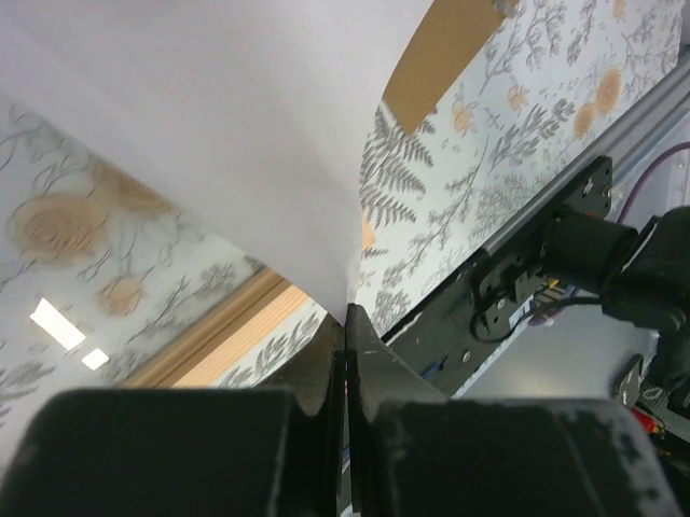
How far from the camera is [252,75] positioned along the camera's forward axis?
0.547 ft

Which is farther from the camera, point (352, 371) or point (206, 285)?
point (206, 285)

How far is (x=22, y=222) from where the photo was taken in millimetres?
157

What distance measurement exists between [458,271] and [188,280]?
209 millimetres

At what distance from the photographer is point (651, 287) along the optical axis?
286mm

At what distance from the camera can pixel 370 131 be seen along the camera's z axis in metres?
0.236

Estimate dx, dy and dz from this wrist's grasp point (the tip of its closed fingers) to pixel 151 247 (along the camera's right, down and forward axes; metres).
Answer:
(-0.087, -0.025, 0.039)

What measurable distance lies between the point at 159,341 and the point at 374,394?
165mm

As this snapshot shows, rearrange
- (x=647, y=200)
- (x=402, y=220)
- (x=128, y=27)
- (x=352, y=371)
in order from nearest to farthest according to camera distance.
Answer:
(x=352, y=371) < (x=128, y=27) < (x=402, y=220) < (x=647, y=200)

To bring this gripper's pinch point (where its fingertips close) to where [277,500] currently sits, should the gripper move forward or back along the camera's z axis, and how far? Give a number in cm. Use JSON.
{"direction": "back", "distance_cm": 11.7}

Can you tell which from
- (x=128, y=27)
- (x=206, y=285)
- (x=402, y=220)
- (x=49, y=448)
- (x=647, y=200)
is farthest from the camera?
(x=647, y=200)

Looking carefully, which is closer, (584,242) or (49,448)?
(49,448)

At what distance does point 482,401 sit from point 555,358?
1.740ft

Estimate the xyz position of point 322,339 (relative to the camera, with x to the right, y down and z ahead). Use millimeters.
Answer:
(-7, 20, 107)

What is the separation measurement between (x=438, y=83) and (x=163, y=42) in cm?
15.9

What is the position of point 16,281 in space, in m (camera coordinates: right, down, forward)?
(-0.130, 0.008, 0.162)

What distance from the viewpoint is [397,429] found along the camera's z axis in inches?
1.27

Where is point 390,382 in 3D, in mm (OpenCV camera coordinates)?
(7, 23, 80)

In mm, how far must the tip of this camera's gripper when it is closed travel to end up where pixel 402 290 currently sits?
155

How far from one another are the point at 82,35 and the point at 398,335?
24.9 centimetres

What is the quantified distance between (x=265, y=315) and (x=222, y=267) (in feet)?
0.106

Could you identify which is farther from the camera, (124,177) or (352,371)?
(124,177)

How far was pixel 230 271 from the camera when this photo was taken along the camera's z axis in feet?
0.705

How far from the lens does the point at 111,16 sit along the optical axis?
0.476 ft

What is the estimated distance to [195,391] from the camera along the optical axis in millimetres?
34

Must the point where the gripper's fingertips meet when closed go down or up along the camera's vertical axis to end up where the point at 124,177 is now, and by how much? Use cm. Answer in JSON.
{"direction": "up", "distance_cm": 5.4}

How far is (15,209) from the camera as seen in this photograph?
6.08 inches
